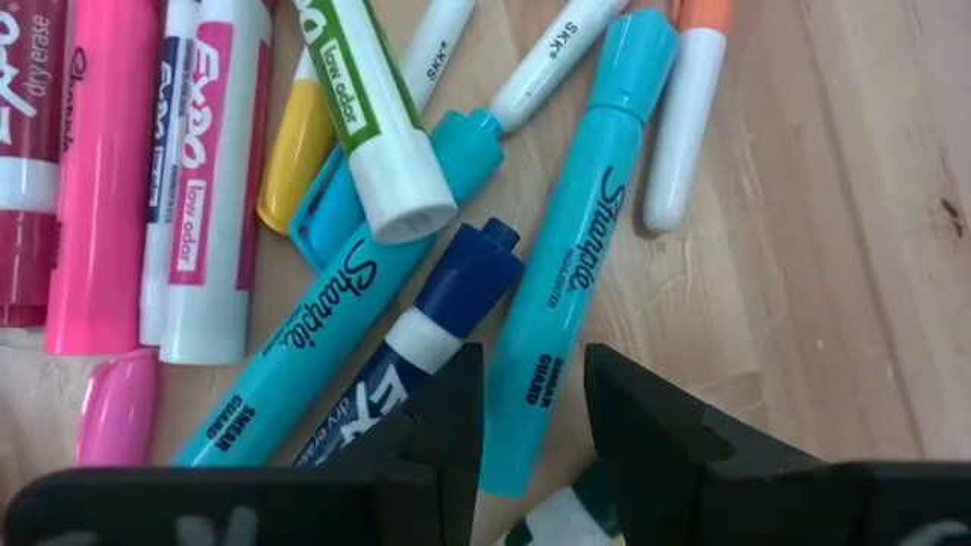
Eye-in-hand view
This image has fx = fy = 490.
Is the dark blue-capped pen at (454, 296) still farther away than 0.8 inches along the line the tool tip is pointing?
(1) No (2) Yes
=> (1)
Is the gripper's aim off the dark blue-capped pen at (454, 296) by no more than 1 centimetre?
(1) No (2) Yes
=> (1)
